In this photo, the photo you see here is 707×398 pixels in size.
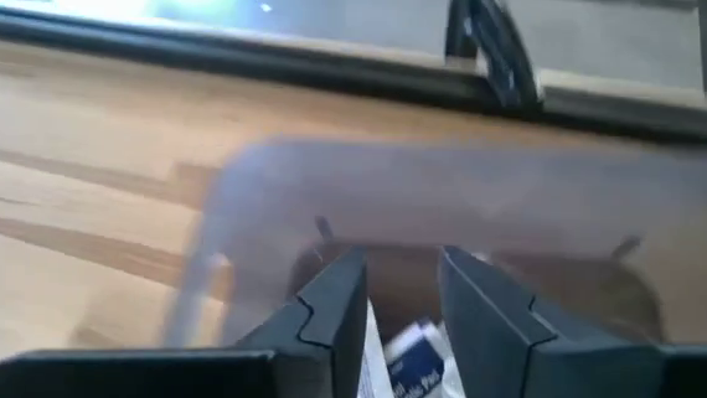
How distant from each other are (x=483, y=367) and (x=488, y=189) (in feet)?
0.498

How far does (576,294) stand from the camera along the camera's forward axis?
186 mm

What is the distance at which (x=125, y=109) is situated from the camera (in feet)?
0.899

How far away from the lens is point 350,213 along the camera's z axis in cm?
21.9

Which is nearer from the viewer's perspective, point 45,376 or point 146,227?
point 45,376

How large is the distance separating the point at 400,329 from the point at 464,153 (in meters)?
0.103

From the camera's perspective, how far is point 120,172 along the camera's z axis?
0.822ft

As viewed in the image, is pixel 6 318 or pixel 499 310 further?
pixel 6 318

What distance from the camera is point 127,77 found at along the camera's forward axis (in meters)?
0.288

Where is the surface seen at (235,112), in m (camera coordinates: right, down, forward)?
(-0.076, -0.056, 0.261)

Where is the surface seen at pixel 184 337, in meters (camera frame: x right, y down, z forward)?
(-0.083, 0.068, 0.201)

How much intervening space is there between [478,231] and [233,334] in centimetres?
13.2

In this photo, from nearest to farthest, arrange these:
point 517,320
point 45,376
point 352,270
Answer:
point 45,376 → point 517,320 → point 352,270

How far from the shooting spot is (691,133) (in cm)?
20.3

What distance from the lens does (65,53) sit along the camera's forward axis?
307mm

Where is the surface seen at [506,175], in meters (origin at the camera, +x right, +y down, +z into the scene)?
(0.084, -0.013, 0.217)

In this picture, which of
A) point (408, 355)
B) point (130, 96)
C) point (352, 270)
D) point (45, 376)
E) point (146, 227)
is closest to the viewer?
point (45, 376)

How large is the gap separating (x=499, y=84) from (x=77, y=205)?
0.256 meters

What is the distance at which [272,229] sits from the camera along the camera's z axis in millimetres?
221

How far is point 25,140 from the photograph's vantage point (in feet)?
0.894

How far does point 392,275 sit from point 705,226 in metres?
0.157

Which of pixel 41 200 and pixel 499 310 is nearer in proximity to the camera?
pixel 499 310

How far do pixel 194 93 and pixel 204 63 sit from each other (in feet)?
0.075
